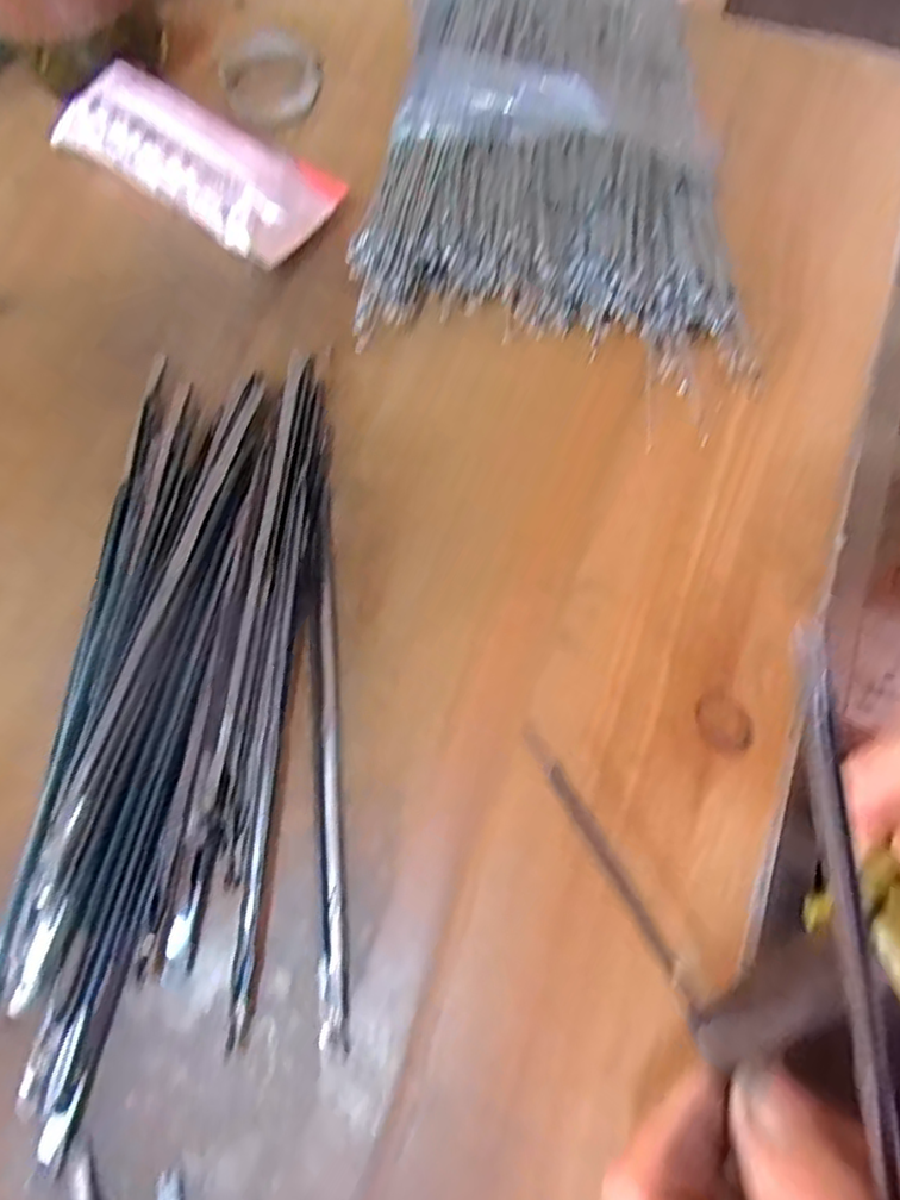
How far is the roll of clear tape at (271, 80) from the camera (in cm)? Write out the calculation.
Edge pixels: (219, 77), (323, 77)
Actual size ≈ 4.9 cm
Apparent size = 323 − 219 = 104 px
Focal length ≈ 790 px
Depth = focal length × actual size ÷ apparent size = 790 × 4.9 ÷ 104 = 37.2 cm
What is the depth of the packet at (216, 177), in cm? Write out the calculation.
Edge pixels: (73, 96), (316, 233)
Actual size ≈ 12.0 cm
Apparent size = √((316 − 73)² + (233 − 96)²) = 279 px
Depth = focal length × actual size ÷ apparent size = 790 × 12.0 ÷ 279 = 34.0 cm
